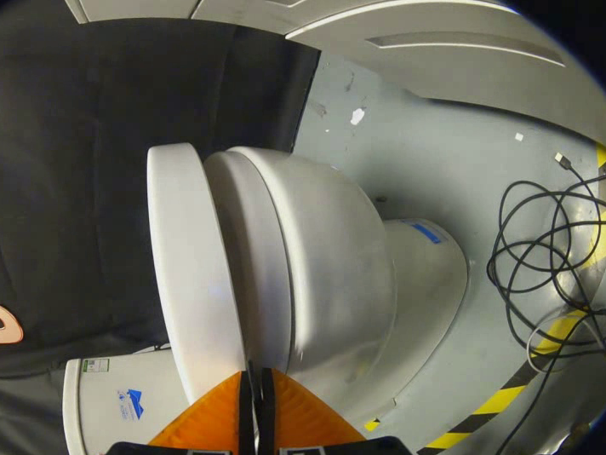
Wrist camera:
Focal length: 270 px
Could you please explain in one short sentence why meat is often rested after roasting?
Resting helps the meat keep its juices when it is cut.
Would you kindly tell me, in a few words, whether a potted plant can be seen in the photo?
No, there isn't one.
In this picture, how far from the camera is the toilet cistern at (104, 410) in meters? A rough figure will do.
I'd say 0.31 metres.
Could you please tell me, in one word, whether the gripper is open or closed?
Closed
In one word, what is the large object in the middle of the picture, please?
Toilet
